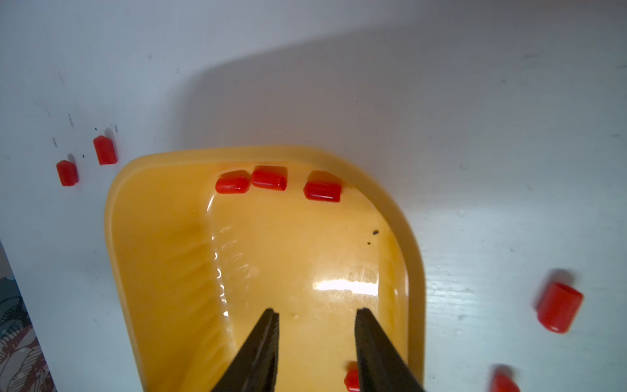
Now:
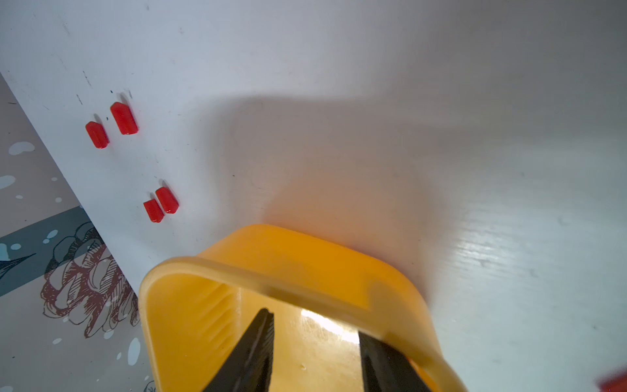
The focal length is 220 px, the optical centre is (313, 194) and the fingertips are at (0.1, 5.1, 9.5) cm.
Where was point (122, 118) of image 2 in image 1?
[102, 150]
